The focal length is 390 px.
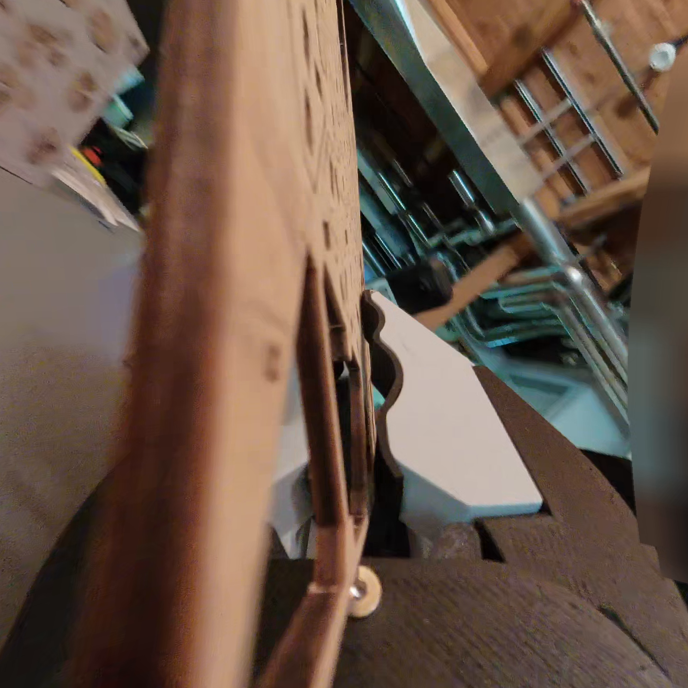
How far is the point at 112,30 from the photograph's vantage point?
12.91 inches

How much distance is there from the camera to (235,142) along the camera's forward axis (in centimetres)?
3.4

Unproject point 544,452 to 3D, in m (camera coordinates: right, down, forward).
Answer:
(0.038, 0.020, 0.072)

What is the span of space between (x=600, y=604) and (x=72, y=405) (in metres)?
0.208

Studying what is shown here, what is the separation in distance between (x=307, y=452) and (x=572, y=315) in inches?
127.38

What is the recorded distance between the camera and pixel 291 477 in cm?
7.0

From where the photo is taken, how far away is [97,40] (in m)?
0.321

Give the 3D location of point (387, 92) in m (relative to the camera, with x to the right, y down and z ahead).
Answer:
(0.510, -2.779, 4.145)

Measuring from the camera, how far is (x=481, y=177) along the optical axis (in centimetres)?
281.6

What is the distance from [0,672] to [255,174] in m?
0.065

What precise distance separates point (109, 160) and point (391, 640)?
2574mm

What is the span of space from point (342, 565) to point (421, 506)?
0.017 m

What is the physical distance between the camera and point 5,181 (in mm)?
302

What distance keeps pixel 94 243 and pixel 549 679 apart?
0.465 metres

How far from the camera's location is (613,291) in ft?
9.877

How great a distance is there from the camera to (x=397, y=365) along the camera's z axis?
0.312ft

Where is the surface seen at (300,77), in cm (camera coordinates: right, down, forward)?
(-0.6, -3.8, 5.5)

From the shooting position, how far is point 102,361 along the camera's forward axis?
0.242 m
